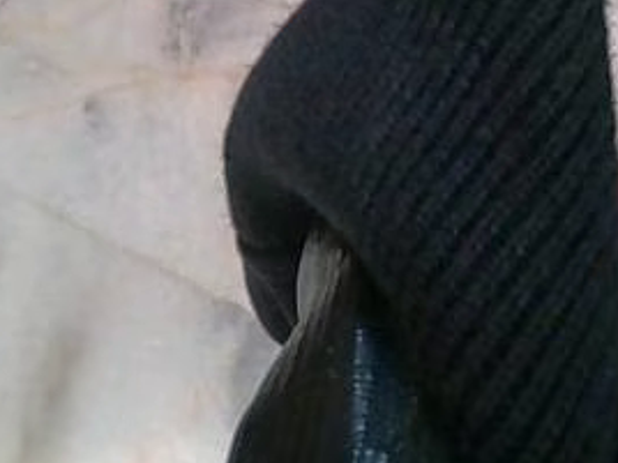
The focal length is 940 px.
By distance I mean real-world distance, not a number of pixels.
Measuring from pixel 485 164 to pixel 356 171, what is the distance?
1.0 centimetres

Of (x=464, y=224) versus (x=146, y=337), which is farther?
(x=146, y=337)

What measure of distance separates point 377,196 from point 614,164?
0.02 meters

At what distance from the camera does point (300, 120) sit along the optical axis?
0.07 m

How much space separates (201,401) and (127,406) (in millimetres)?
69

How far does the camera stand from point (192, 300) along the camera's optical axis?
92.2 cm

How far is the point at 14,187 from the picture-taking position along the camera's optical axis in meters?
1.00

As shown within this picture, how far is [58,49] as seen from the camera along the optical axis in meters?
1.04

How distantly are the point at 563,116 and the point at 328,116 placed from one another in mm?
19

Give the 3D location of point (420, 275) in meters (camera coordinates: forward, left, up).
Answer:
(0.059, -0.007, -0.003)

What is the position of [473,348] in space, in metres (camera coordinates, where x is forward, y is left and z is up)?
(0.057, -0.010, -0.007)

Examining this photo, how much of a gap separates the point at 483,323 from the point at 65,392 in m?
0.90

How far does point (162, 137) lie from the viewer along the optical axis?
985mm

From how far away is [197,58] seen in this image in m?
1.01

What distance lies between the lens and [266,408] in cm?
6.5

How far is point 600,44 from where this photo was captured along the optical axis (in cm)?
5.8

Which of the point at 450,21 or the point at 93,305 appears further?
the point at 93,305

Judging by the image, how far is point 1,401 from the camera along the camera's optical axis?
0.93m

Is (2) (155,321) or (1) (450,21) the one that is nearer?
(1) (450,21)

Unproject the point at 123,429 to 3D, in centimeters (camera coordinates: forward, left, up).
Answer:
(89.4, 16.5, -17.8)
